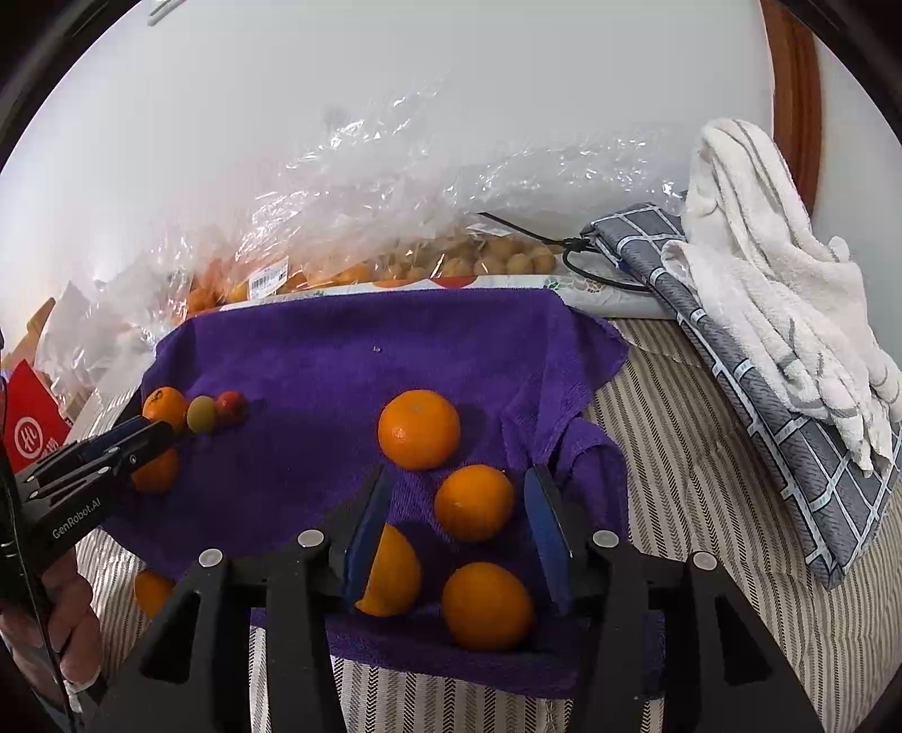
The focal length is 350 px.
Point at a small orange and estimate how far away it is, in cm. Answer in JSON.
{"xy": [473, 502], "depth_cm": 12.8}
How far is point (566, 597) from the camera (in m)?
0.064
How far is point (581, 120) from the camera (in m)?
0.223
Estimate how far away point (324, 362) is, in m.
0.236
